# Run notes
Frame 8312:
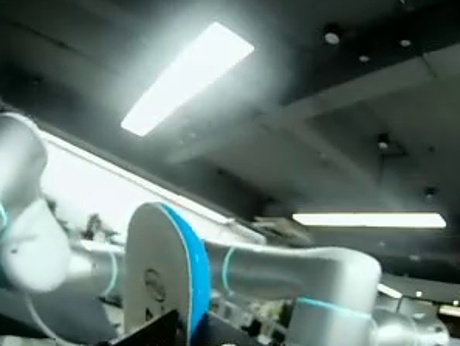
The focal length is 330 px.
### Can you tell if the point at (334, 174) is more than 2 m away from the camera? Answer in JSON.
{"estimate": true}

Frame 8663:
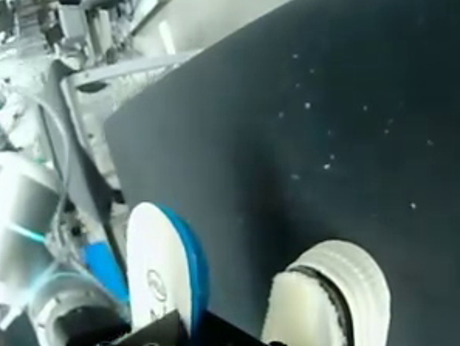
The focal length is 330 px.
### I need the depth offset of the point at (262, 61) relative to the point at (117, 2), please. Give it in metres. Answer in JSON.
{"estimate_m": -1.67}

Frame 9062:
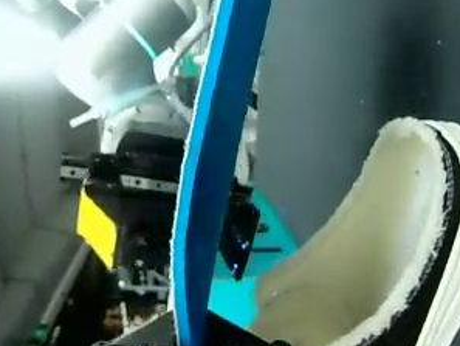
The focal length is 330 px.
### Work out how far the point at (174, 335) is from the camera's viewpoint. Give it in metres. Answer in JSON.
{"estimate_m": 0.09}

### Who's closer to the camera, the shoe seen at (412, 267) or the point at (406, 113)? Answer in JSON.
{"estimate": "shoe seen at (412, 267)"}

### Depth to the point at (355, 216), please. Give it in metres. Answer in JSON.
{"estimate_m": 0.17}

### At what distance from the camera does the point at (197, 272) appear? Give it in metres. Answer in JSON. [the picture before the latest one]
{"estimate_m": 0.10}

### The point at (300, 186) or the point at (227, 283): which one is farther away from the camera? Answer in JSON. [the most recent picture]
{"estimate": "point at (300, 186)"}

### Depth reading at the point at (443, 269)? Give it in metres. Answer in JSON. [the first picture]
{"estimate_m": 4.64}

